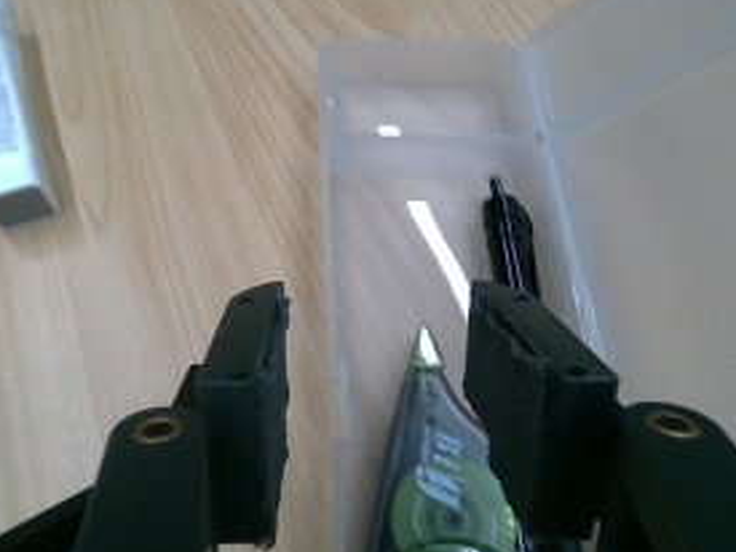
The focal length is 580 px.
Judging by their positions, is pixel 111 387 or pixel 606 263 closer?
pixel 111 387

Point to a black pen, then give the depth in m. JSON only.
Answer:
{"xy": [509, 234], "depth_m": 0.193}

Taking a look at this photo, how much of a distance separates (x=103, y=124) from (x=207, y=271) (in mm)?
71

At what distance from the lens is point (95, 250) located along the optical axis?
179mm

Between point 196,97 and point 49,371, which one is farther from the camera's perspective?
point 196,97

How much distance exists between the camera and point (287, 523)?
0.499 feet

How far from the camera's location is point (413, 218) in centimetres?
19.7

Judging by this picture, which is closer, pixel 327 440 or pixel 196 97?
pixel 327 440

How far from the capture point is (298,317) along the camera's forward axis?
177 mm

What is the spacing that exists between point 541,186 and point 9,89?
18.0 centimetres

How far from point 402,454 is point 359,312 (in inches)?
1.80

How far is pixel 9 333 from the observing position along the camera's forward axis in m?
0.165

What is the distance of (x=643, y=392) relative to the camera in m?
0.180

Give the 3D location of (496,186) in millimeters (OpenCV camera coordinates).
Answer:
(44, -31, 204)

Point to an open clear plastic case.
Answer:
(568,140)

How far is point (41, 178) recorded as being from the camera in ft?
0.559

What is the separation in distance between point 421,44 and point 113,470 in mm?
213

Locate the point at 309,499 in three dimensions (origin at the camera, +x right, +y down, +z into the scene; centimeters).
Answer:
(-1.6, 6.0, 15.5)

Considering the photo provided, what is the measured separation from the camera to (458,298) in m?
0.186
